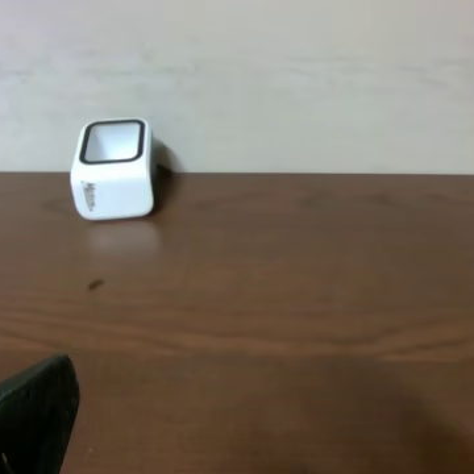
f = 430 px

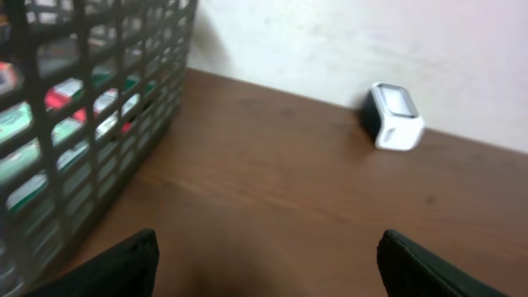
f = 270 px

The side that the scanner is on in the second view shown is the right.
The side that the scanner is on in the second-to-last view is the left.
